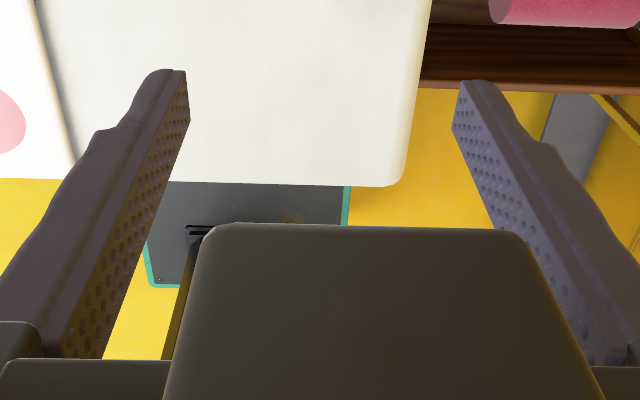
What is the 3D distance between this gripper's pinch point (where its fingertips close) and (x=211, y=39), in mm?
163

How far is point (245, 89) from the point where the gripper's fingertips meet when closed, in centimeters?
16.7

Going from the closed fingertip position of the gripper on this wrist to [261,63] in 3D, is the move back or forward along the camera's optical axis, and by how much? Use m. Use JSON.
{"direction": "forward", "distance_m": 0.147}

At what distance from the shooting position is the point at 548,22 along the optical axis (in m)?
0.732

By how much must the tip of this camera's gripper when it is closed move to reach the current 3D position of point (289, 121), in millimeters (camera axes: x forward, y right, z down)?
(170, -20, -18)

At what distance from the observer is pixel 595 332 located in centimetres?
8.6

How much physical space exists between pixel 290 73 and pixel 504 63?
0.664m

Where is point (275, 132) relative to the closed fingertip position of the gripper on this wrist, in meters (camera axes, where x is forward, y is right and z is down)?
(0.174, -0.029, -0.012)

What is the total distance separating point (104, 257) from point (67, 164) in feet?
0.908

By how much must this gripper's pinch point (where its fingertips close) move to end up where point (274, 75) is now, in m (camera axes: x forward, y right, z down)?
(0.152, -0.028, -0.042)

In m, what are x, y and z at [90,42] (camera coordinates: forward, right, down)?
(0.304, -0.128, -0.088)

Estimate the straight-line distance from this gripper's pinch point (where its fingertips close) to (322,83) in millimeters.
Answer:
160

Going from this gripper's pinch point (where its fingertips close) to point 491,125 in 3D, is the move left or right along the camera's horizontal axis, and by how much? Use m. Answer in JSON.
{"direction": "right", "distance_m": 0.043}

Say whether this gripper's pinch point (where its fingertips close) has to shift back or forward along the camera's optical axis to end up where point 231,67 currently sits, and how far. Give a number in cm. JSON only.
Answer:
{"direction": "forward", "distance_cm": 14.8}

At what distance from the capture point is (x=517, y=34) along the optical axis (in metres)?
1.000

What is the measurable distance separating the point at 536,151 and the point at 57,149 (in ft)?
0.977

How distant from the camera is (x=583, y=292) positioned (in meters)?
0.092

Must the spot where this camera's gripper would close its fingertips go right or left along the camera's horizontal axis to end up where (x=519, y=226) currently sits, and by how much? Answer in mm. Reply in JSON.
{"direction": "right", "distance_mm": 41}

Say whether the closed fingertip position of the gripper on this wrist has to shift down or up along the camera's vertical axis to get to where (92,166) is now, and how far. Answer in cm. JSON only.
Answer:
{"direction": "down", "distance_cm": 2.3}

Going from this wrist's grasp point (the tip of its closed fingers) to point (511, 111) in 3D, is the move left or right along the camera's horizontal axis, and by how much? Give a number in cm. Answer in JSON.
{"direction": "right", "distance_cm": 5.1}
